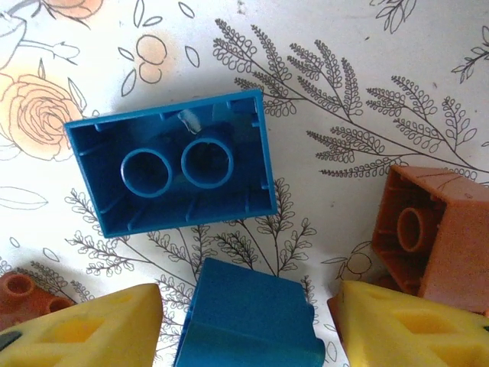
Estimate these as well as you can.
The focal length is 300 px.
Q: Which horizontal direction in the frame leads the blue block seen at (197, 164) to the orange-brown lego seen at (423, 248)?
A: right
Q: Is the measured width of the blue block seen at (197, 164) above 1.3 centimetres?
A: Yep
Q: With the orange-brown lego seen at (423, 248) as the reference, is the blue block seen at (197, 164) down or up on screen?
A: up
